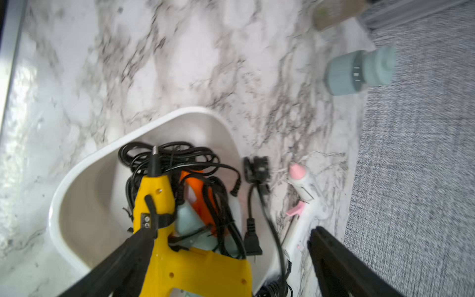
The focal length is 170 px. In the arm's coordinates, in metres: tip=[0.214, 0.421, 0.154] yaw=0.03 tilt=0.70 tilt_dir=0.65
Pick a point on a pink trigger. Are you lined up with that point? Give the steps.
Pink trigger: pixel (297, 209)
Where the gripper would land, going straight down: (183, 192)
Offset right in the image ≈ 0.241 m
Offset up in the image ≈ -0.090 m
Image right, in the arm's axes = (cos(yaw), sin(yaw)) = (cos(0.03), sin(0.03)) = (1.000, 0.030)
Image up, in the arm's axes = (-sin(yaw), cos(yaw)) = (-0.030, 1.000)
Move = offset right * image right + offset up * image up = 0.241 * (1.000, 0.030) + (-0.090) * (-0.030, 1.000) = (0.244, -0.083) m
Target = tip + move = (0.214, 0.421) + (0.244, -0.083) = (0.458, 0.338) m
Length of the move = sqrt(0.244^2 + (-0.083)^2) = 0.258 m
Lined up (within 0.02 m)? 0.258 >= 0.02, so no
